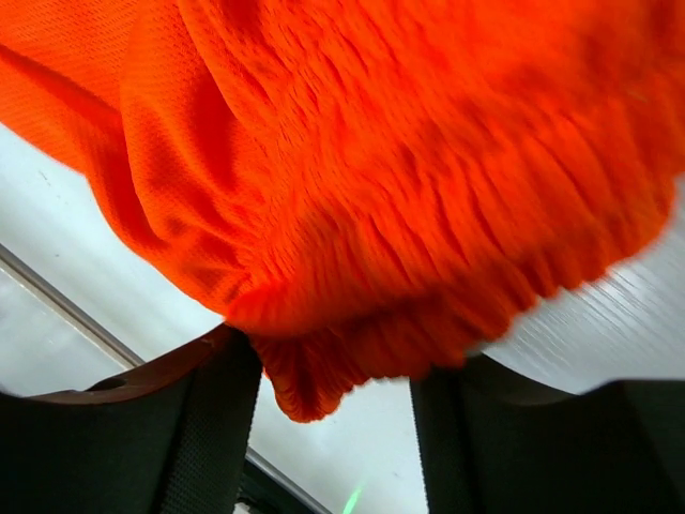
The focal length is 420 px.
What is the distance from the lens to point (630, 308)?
112mm

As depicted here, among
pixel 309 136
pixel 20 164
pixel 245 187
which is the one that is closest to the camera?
pixel 309 136

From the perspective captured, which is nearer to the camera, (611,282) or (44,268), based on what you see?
(611,282)

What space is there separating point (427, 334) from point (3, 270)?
36.0 centimetres

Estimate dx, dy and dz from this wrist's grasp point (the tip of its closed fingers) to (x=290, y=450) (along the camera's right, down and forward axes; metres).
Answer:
(-0.036, 0.115, 0.136)

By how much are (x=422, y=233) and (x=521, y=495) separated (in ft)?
0.16

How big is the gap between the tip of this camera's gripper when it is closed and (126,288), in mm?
166

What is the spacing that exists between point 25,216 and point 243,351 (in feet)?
0.77

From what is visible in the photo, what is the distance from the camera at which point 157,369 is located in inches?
3.34

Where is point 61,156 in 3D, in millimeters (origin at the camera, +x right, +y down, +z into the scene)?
(-108, -36, 154)

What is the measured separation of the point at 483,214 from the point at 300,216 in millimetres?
41

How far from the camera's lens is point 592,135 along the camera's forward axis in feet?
0.24

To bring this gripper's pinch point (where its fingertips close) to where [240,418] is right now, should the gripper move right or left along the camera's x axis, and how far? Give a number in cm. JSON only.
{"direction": "left", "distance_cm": 2.3}

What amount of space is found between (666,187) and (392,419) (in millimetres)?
158

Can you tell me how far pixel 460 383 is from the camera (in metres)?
0.08

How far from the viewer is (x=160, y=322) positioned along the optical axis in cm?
25.8

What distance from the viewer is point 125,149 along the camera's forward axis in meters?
0.14

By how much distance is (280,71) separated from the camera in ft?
0.32

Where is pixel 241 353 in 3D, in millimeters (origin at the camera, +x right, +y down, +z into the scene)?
(-28, 26, 107)

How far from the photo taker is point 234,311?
11.7 cm

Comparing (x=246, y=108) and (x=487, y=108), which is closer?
(x=487, y=108)

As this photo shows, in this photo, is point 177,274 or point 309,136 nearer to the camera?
point 309,136

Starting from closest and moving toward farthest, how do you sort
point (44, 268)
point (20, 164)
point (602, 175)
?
point (602, 175) < point (20, 164) < point (44, 268)

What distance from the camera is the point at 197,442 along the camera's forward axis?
78 millimetres

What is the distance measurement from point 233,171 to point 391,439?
0.525 feet

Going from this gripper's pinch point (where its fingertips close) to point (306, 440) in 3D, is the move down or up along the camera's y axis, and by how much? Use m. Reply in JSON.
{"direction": "down", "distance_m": 0.098}

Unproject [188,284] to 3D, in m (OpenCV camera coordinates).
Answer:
(-0.053, 0.010, 0.137)
